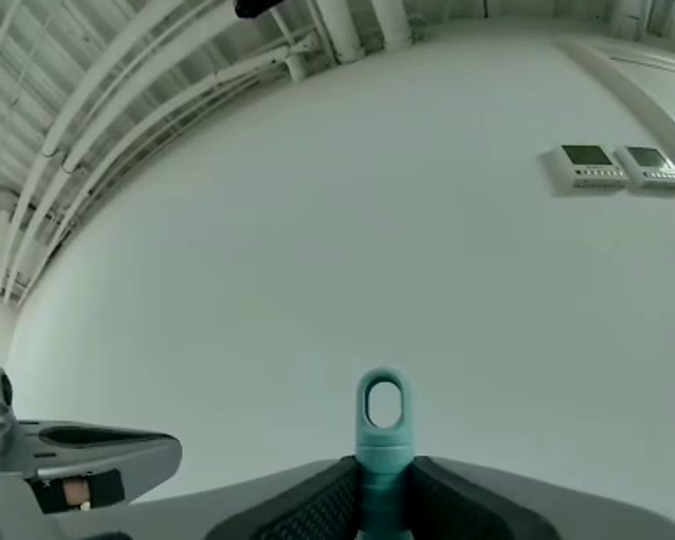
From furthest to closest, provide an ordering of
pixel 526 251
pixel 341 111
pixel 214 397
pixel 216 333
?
pixel 341 111 → pixel 216 333 → pixel 214 397 → pixel 526 251

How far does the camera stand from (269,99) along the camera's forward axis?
2.933 feet

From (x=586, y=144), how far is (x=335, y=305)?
0.432m

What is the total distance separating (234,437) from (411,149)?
0.475 metres

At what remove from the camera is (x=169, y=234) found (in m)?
0.619

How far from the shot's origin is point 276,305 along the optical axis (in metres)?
0.336

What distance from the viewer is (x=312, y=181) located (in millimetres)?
461

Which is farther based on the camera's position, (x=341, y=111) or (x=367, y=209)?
(x=341, y=111)

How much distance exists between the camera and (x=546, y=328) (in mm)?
194

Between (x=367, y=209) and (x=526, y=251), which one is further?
(x=367, y=209)

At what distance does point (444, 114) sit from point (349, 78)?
0.428 metres

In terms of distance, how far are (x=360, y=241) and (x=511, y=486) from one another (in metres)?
0.307

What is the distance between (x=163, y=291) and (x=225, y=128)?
67.2 cm

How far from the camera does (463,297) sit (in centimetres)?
24.5

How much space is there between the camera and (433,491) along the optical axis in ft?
0.215

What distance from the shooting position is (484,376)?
196mm

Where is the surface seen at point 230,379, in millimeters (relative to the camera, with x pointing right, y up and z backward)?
(-137, -130, -305)

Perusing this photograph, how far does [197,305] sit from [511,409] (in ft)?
1.469

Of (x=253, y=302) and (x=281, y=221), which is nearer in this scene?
(x=253, y=302)

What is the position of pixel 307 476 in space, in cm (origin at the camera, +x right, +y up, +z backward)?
(-1.3, -7.0, -7.5)

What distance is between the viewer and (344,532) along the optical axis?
72mm

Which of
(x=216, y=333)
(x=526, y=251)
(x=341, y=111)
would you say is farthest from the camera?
(x=341, y=111)

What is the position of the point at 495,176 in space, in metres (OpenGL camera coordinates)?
(0.207, 0.135, -0.318)
